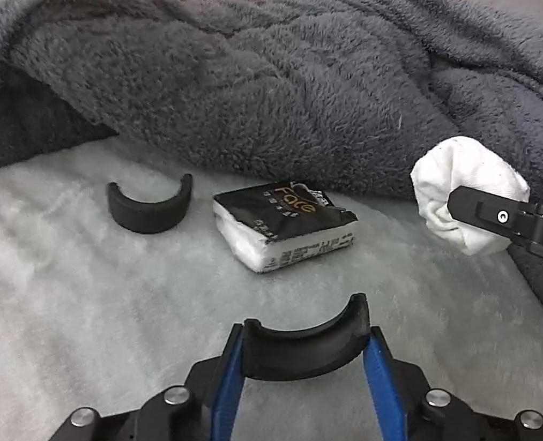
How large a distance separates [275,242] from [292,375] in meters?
0.06

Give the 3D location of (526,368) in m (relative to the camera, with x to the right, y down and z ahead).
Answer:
(0.160, 0.091, 0.147)

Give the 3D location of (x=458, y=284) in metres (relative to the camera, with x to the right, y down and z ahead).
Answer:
(0.123, 0.041, 0.190)

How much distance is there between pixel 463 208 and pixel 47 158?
0.853 ft

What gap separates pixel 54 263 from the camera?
0.439ft

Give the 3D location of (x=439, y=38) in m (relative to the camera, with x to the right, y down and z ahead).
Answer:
(0.171, -0.201, 0.280)

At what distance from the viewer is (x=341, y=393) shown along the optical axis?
12.1cm

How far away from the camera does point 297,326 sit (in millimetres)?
143

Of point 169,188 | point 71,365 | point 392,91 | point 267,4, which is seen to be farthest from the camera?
point 267,4

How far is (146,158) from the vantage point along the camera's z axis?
0.697 ft

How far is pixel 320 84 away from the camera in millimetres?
207

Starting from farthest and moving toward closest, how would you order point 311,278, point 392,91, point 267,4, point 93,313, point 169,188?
point 267,4 → point 392,91 → point 169,188 → point 311,278 → point 93,313

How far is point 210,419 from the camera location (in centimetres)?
6.6

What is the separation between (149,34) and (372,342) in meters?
0.19

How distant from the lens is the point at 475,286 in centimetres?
19.4

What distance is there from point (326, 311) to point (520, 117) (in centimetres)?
23.1

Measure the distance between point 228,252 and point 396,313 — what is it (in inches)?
3.70

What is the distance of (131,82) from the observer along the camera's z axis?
15.5 centimetres

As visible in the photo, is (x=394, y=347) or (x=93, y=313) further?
(x=394, y=347)

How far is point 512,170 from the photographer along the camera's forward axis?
0.14 metres

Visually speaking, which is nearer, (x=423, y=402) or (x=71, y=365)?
(x=423, y=402)

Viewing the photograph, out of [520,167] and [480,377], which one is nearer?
[480,377]

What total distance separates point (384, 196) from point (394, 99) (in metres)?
0.08
